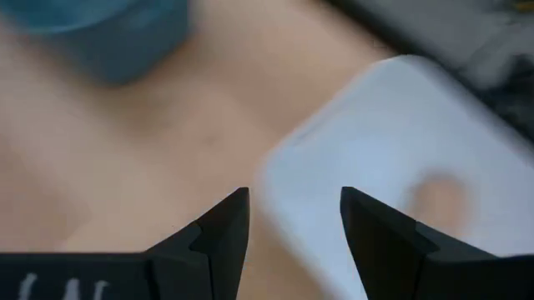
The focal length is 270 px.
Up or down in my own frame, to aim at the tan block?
The gripper should go down.

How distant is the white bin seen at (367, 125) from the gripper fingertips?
The fingertips are 14.4 centimeters from the white bin.

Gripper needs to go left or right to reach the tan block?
Confirmed: right.

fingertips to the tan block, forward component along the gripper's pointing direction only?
8.4 centimeters from the fingertips.

